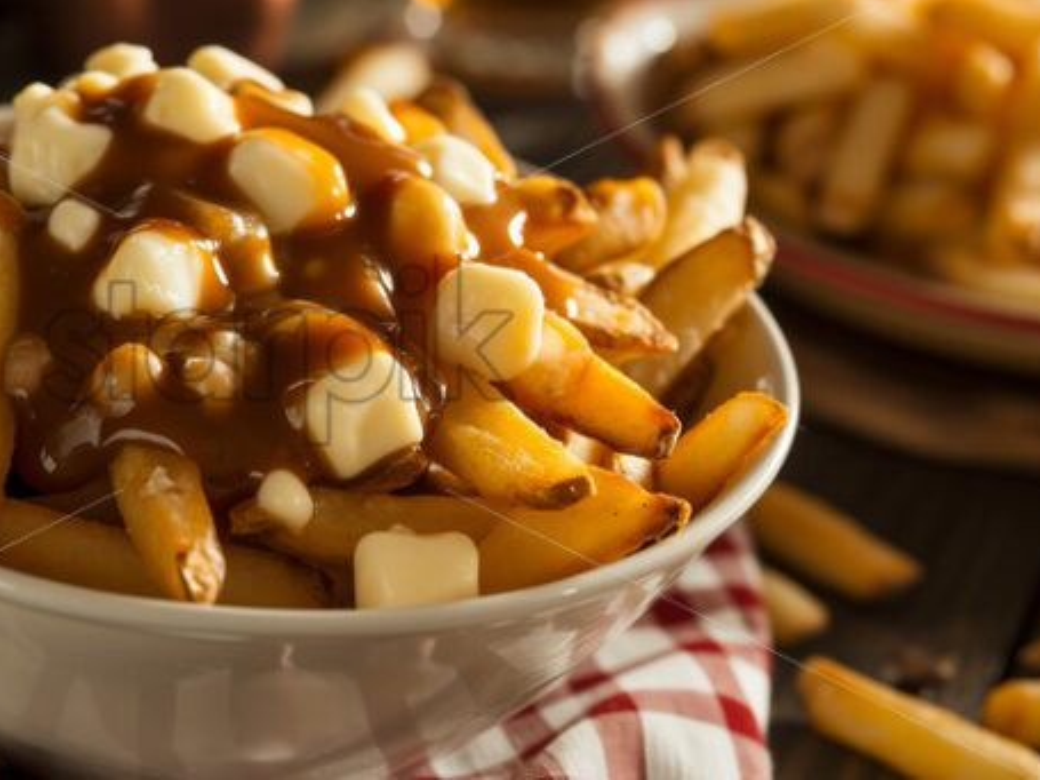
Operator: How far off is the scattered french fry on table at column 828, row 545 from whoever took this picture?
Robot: 0.552 m
